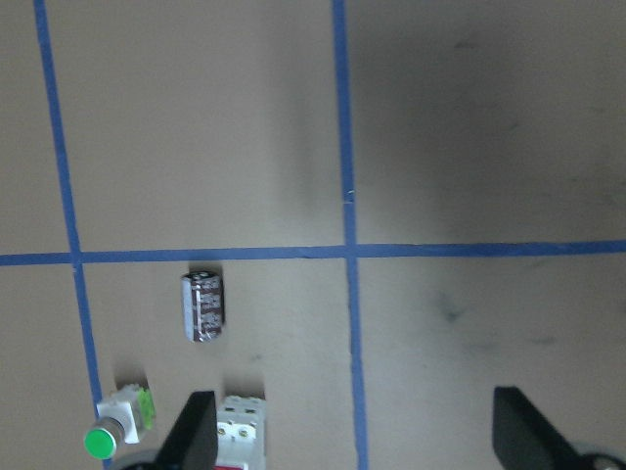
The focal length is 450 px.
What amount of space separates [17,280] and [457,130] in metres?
0.403

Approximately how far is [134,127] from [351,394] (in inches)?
11.46

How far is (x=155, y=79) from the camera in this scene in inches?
14.39

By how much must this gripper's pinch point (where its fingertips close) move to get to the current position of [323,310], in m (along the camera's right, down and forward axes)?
(-0.007, 0.007, 0.224)

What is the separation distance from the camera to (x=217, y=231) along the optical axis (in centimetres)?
38.2

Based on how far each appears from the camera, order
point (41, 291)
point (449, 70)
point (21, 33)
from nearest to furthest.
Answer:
point (449, 70) → point (21, 33) → point (41, 291)

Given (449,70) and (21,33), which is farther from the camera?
(21,33)

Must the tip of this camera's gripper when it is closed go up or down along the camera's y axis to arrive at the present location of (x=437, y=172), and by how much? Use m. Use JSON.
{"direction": "up", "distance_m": 0.107}

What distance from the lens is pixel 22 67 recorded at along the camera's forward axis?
0.375 m

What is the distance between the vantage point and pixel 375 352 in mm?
386

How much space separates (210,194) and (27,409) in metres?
0.279

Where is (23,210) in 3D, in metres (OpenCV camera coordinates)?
(-0.257, -0.021, 0.396)

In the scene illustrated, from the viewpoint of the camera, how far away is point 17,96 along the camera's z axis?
379 millimetres

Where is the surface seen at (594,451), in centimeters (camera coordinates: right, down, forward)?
(23.6, 18.5, 38.2)

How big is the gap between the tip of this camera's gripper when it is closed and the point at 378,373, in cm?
24.0

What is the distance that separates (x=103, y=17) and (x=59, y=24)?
39 mm

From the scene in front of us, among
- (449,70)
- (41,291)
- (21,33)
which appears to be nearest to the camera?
(449,70)

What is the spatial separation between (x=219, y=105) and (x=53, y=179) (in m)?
0.161

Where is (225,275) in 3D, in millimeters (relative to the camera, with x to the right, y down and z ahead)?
(-79, 35, 388)

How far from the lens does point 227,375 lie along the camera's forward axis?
0.403 meters

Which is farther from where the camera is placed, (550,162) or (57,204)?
(57,204)

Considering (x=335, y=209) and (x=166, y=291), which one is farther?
(x=166, y=291)

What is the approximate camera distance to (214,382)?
15.94 inches

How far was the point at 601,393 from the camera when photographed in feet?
1.227

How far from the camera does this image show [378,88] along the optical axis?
35.0 centimetres

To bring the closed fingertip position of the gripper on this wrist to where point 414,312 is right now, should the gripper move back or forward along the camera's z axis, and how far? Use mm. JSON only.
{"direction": "forward", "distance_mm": 216}

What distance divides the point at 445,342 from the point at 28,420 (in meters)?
0.397
